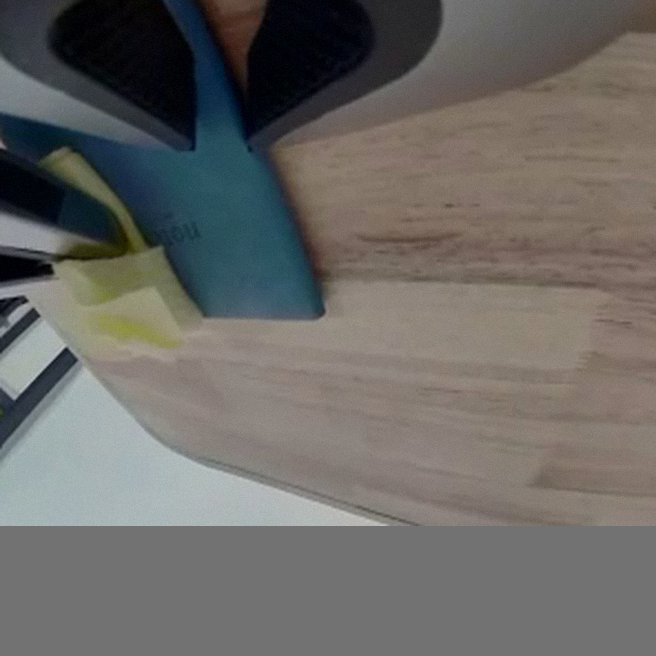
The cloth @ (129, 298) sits 0.130 meters from the camera.
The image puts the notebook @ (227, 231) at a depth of 0.134 meters.
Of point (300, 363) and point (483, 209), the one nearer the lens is point (483, 209).
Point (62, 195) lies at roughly 0.108 meters from the camera.
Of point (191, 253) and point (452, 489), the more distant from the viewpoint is point (452, 489).
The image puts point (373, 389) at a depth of 0.181 meters.
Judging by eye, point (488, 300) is 0.129 meters from the camera.
